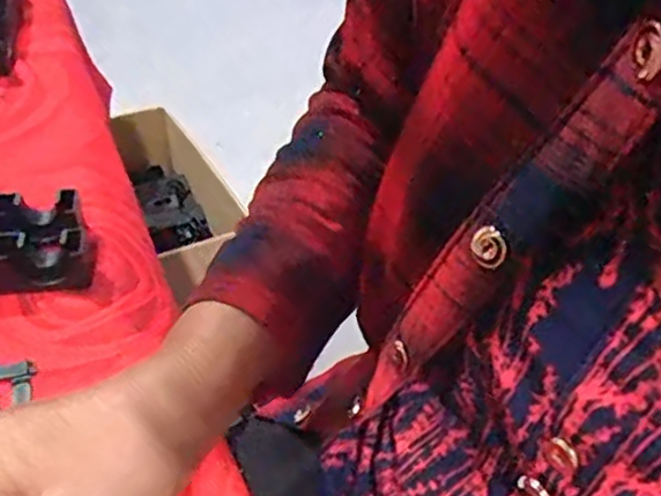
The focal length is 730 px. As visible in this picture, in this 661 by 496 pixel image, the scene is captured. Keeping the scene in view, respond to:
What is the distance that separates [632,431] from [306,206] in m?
0.18

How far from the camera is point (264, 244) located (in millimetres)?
329

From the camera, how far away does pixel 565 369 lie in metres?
0.22

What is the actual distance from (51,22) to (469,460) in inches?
24.93

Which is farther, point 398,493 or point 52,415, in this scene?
point 398,493

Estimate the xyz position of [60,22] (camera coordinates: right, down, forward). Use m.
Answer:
(-0.267, -0.219, 0.732)

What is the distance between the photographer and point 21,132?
1.870 feet

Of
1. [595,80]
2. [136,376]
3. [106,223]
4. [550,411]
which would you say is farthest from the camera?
[106,223]

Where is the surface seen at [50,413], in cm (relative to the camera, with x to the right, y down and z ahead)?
(-9.8, 5.8, 24.7)

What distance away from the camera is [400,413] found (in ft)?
0.99

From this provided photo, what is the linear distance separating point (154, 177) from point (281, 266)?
38.83 inches

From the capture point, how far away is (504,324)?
0.23 meters

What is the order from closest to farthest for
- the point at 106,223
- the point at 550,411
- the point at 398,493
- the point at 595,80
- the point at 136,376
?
the point at 595,80
the point at 550,411
the point at 136,376
the point at 398,493
the point at 106,223

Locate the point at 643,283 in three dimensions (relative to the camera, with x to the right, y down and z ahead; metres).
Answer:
(0.082, 0.010, 0.196)

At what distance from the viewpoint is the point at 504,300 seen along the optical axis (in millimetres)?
228

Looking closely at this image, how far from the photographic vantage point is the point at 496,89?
208 millimetres

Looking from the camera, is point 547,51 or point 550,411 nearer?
point 547,51

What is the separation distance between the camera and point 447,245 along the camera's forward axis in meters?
0.24

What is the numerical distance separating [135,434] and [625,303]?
163 mm

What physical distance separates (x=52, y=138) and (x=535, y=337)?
46.0 cm

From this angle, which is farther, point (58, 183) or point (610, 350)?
point (58, 183)

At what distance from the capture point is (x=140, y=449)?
24.5cm

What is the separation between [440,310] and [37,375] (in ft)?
0.81
